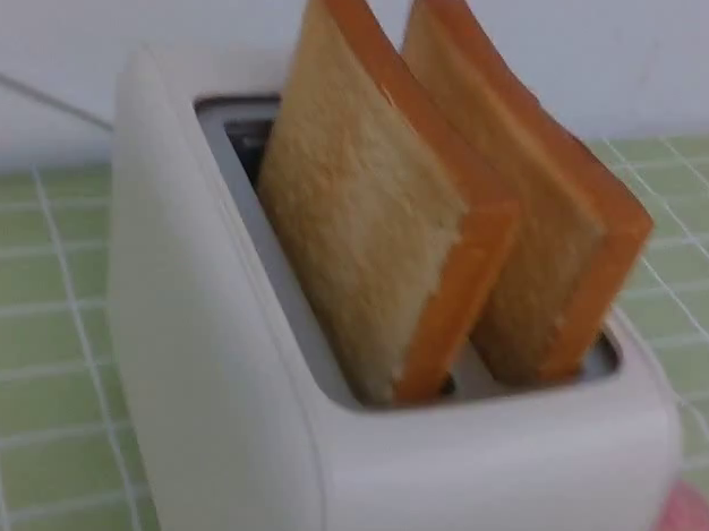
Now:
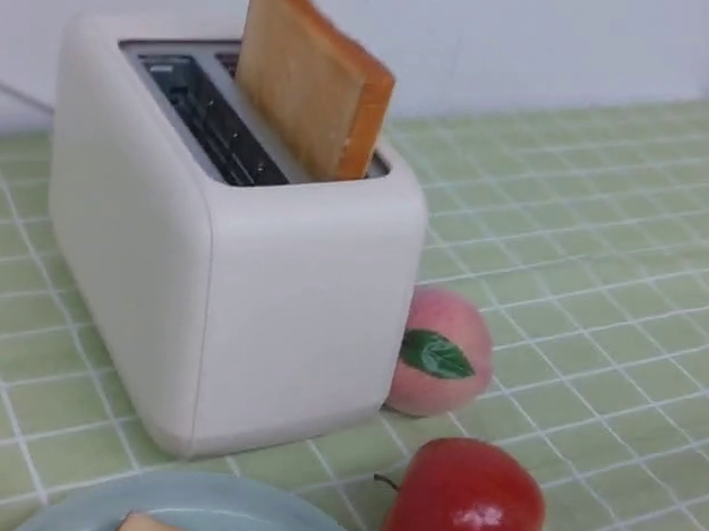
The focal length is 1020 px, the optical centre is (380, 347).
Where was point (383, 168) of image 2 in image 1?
[610, 356]
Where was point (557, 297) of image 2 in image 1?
out of view
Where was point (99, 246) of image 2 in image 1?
[169, 409]
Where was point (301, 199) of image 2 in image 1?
[477, 427]
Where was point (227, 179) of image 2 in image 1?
[351, 384]
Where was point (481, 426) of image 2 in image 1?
out of view
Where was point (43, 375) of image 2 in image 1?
out of view
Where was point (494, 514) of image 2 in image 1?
out of view
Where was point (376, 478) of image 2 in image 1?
out of view
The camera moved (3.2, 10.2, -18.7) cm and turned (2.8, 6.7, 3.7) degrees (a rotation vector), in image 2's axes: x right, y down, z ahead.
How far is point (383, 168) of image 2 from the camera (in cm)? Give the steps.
Same point in image 1: (610, 356)
Lens distortion: small
Without the rotation = (610, 356) rotated by (-2.8, -6.7, -3.7) degrees = (489, 394)
Parallax in y = 394 - 168 = 226 px
Pixels from centre = 394 - 347 = 47 px
Depth = (focal length · move down - pixels from centre · move ahead) / parallax = (1020 · 10.2 - 47 · (-18.7)) / 226 = (10404 - (-878.9)) / 226 = 11282.9 / 226 = 49.9 cm
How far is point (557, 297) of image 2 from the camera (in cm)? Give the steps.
Same point in image 1: out of view, so can't triangulate
Depth by eye ≈ 77.0 cm
